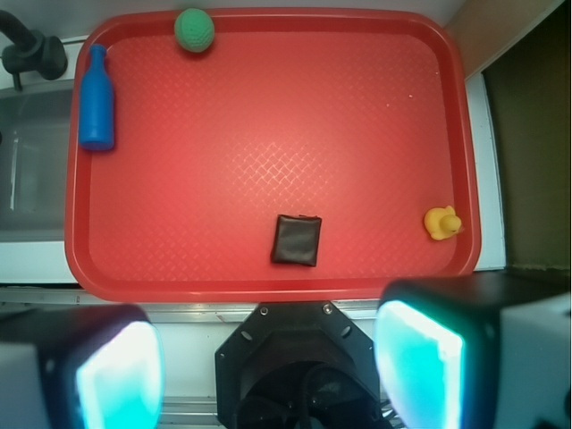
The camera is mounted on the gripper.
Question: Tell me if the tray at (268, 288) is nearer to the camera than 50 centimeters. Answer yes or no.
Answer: yes

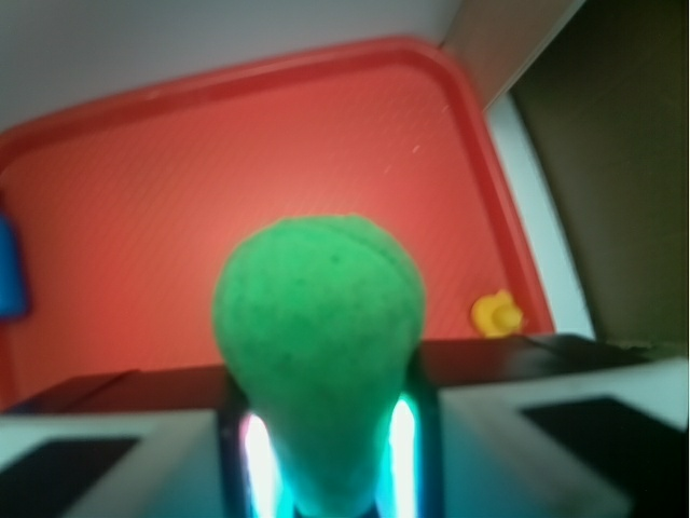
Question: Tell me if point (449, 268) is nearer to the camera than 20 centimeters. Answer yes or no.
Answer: no

